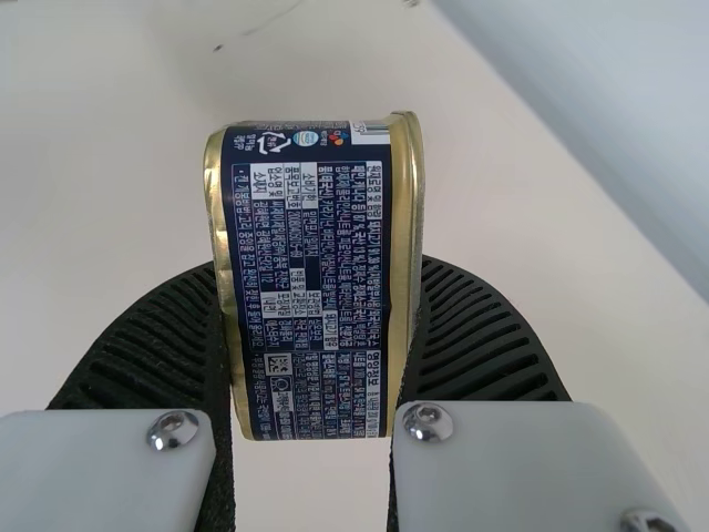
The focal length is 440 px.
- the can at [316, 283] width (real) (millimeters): 45
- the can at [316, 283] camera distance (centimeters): 9.6
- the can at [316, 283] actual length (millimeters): 77
